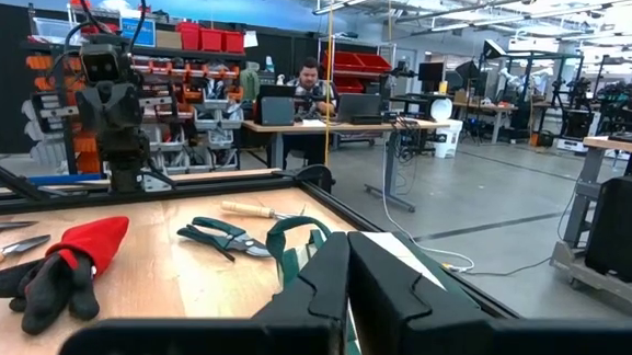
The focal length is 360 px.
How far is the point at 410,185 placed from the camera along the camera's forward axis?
3.733m

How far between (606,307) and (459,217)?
3.981 feet

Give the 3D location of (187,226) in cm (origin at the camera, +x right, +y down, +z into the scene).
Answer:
(-19.8, 7.5, 54.2)

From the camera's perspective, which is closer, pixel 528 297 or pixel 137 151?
pixel 137 151

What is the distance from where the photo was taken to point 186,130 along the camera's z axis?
2.281 meters

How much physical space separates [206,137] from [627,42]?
21.028ft

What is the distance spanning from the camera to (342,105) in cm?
260.5

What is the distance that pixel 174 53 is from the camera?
6.656 ft

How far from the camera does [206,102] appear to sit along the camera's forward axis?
2161mm

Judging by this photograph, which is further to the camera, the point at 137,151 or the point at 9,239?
the point at 137,151

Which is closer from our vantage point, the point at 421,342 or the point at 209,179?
the point at 421,342

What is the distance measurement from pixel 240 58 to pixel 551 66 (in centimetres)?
544.8

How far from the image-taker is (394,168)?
326.9cm

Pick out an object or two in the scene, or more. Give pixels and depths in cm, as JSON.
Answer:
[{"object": "person", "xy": [309, 78], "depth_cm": 285.2}]

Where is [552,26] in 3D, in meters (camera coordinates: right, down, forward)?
(3.752, -2.390, 5.685)

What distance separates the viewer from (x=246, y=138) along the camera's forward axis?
2.556 m

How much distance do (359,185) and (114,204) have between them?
123.18 inches

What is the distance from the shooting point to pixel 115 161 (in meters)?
0.665
